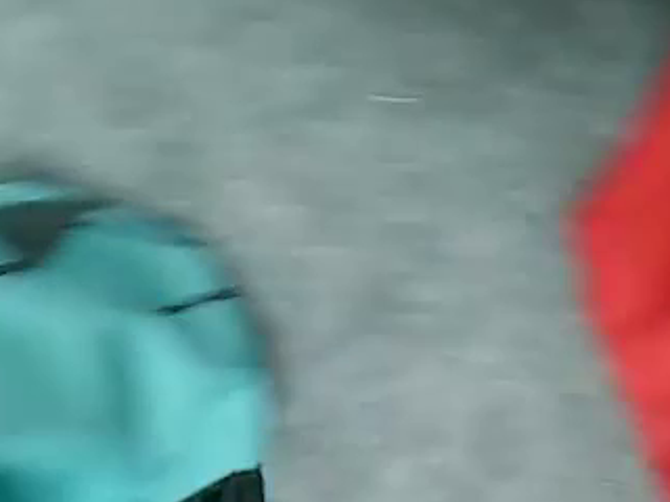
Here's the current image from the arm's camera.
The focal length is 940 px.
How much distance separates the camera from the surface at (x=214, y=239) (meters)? Around 0.243 m.
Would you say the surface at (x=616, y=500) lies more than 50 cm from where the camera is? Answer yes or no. No.
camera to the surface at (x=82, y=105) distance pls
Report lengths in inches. Around 9.6 in.
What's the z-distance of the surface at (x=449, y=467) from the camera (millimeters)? Around 240 mm.
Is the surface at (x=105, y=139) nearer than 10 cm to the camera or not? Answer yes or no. No.
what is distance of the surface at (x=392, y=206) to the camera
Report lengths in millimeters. Around 235 mm.
